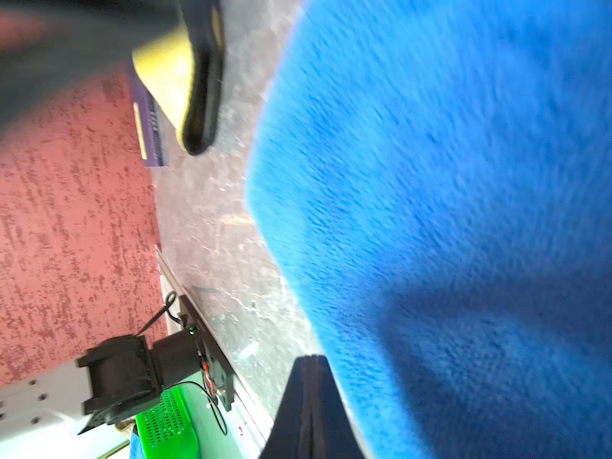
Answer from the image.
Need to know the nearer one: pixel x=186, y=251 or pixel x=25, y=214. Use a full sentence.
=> Comparing how far pixel x=186, y=251 and pixel x=25, y=214 are from the camera, the nearer is pixel x=186, y=251.
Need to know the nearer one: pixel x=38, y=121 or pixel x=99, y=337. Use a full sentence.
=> Comparing how far pixel x=38, y=121 and pixel x=99, y=337 are from the camera, the nearer is pixel x=38, y=121.
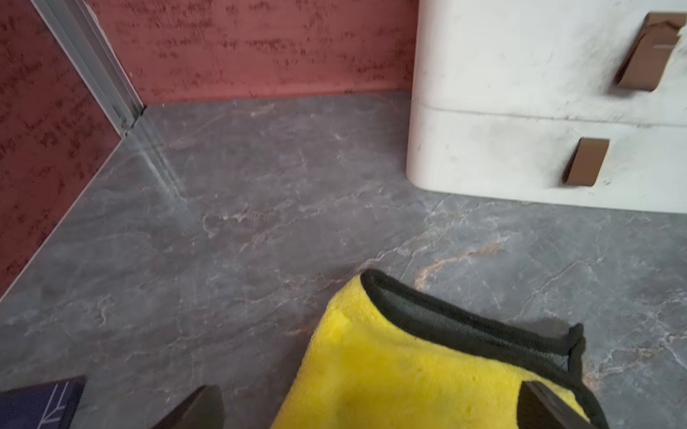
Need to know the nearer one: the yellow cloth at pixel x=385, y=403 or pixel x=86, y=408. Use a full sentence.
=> Comparing how far the yellow cloth at pixel x=385, y=403 and pixel x=86, y=408 are from the camera, the nearer is the yellow cloth at pixel x=385, y=403.
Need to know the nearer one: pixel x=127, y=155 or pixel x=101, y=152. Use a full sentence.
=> Comparing how far pixel x=127, y=155 and pixel x=101, y=152 are from the camera, the nearer is pixel x=127, y=155.
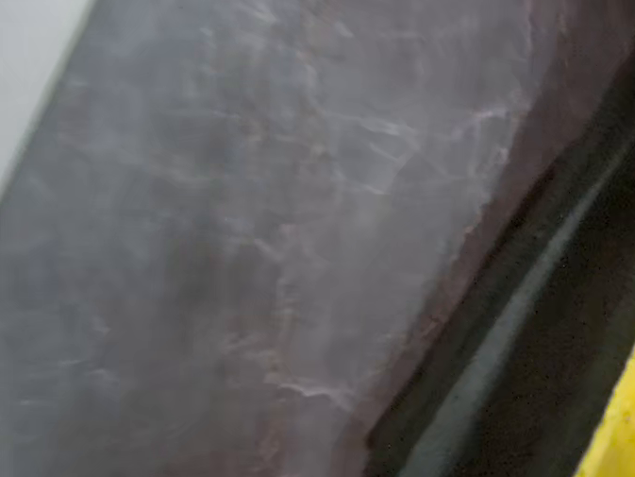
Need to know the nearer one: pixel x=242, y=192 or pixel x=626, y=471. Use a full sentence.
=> Comparing how far pixel x=242, y=192 and pixel x=626, y=471 are from the camera, the nearer is pixel x=626, y=471.
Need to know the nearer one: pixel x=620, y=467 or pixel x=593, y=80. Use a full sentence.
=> Comparing how far pixel x=620, y=467 and pixel x=593, y=80 are from the camera, the nearer is pixel x=620, y=467.
